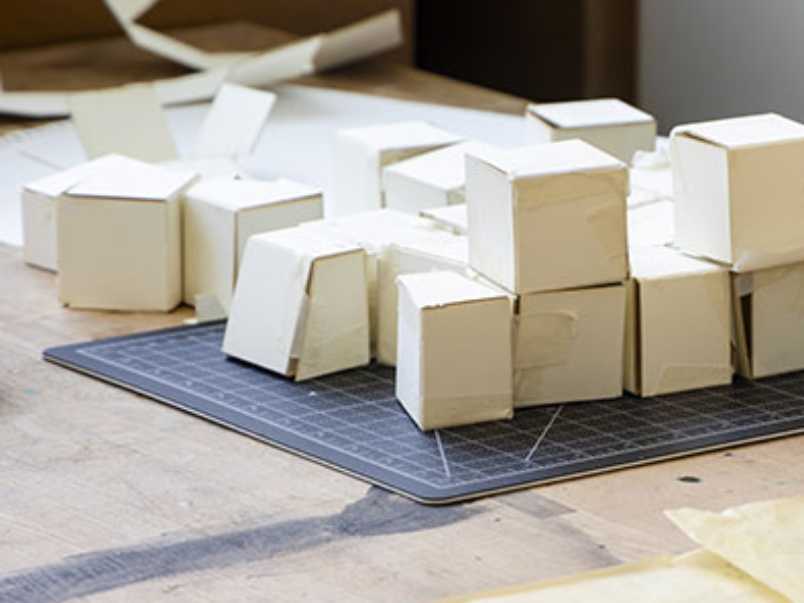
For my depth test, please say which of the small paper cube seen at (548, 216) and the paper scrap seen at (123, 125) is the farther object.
The paper scrap is further.
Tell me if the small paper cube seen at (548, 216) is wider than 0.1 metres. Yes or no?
no
